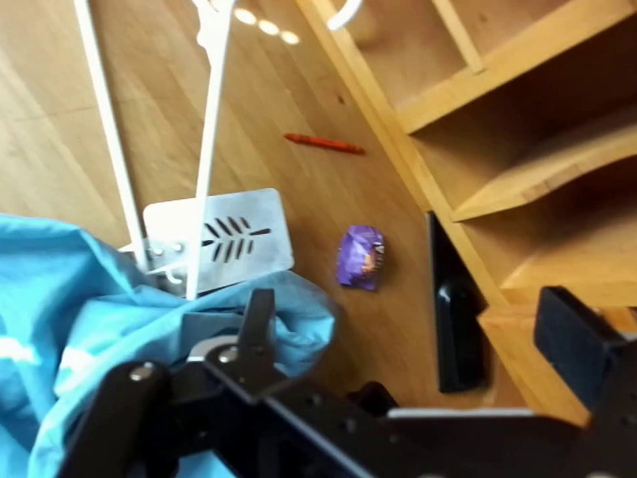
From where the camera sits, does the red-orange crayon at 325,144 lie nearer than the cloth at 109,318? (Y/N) N
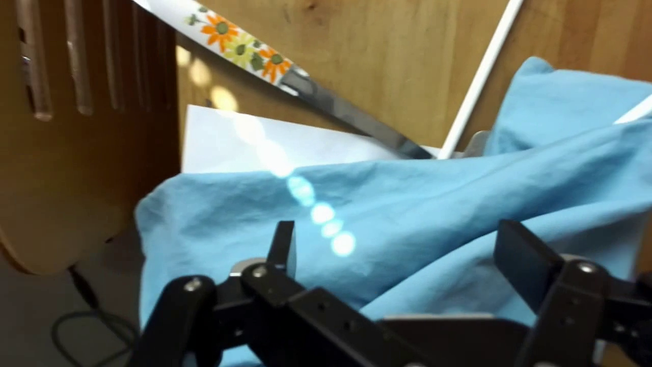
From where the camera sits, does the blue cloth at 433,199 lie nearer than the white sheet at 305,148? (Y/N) Y
